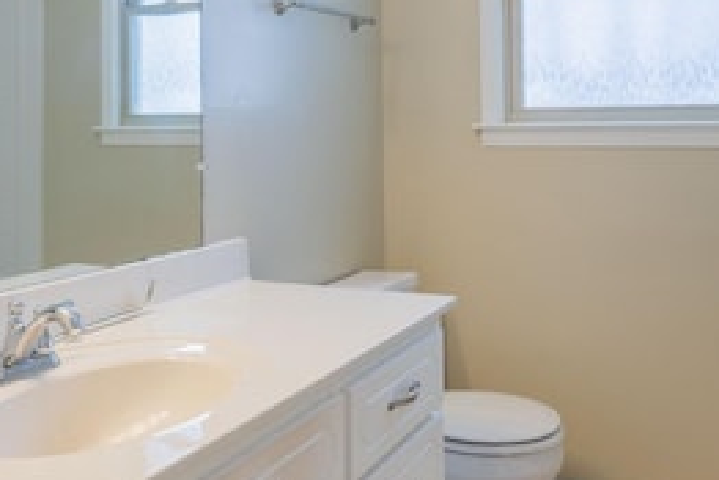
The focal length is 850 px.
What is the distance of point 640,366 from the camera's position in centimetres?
249

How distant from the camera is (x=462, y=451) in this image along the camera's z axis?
83.3 inches

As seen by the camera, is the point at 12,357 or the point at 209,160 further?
the point at 209,160

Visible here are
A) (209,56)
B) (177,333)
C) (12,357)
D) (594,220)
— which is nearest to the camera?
(12,357)

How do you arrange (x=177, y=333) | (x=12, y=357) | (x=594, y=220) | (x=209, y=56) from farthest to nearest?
(x=594, y=220), (x=209, y=56), (x=177, y=333), (x=12, y=357)

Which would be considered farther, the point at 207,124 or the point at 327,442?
the point at 207,124

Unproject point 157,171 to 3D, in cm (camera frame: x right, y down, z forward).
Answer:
(-43, -15, 181)

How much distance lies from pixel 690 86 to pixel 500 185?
62cm

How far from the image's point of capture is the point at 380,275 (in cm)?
258

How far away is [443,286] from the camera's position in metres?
2.73

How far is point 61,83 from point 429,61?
4.40 ft

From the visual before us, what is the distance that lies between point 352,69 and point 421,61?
0.26 m

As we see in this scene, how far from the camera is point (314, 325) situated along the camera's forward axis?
5.12 ft

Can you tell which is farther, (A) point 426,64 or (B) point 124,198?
(A) point 426,64

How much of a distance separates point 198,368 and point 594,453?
5.17 ft

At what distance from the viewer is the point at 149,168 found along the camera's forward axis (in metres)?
1.79

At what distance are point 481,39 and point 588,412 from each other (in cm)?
115

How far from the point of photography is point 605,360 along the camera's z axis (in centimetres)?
253

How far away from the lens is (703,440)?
2443 mm

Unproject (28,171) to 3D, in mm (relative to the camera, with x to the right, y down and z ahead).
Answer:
(-595, -128, 1524)

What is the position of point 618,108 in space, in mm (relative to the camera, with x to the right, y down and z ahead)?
(760, -392, 2449)

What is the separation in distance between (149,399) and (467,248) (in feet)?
4.76

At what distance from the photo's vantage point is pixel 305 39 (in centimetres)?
226
